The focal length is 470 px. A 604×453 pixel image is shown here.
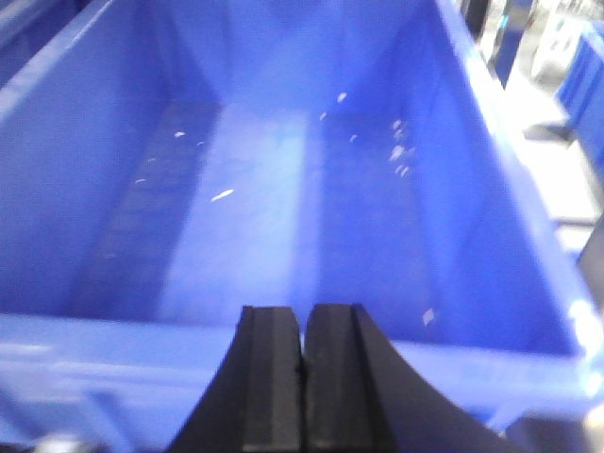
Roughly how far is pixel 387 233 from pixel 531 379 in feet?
0.919

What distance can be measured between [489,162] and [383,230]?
0.555ft

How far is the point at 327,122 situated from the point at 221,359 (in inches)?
18.08

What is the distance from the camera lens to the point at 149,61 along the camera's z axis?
21.90 inches

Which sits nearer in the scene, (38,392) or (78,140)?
(38,392)

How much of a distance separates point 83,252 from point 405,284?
288 millimetres

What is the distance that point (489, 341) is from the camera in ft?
0.969

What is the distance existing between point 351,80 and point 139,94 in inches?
10.23

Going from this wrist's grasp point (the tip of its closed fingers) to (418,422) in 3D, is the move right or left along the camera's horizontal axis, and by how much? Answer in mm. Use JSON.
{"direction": "right", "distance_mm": 18}

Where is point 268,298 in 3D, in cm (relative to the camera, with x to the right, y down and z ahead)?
(-2.9, 7.6, 40.7)

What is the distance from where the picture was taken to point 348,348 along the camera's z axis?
3.80 inches

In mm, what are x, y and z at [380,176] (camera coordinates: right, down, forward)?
(91, -40, 539)

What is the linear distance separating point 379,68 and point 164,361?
487 mm

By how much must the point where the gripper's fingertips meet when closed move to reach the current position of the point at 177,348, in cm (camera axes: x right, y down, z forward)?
(-5.2, 2.8, 7.8)

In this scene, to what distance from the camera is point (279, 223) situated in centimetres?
47.8

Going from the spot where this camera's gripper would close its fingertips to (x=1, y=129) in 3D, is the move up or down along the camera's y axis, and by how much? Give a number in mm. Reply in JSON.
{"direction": "up", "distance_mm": 84}

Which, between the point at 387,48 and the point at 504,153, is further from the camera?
the point at 387,48

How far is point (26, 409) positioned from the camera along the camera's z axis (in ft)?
0.872

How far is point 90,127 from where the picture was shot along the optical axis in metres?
0.422

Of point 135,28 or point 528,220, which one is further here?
point 135,28

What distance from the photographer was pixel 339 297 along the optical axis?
1.345 feet

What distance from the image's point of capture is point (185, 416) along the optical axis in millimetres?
246

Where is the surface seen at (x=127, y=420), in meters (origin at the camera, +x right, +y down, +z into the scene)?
(-0.095, 0.114, 0.257)

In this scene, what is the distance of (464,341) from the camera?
336 millimetres

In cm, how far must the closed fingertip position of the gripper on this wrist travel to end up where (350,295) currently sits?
29.8

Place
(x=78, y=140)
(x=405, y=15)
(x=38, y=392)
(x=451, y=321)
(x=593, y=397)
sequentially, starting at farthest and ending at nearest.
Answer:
(x=405, y=15)
(x=78, y=140)
(x=451, y=321)
(x=38, y=392)
(x=593, y=397)

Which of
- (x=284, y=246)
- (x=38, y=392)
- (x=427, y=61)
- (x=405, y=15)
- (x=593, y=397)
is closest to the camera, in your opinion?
(x=593, y=397)
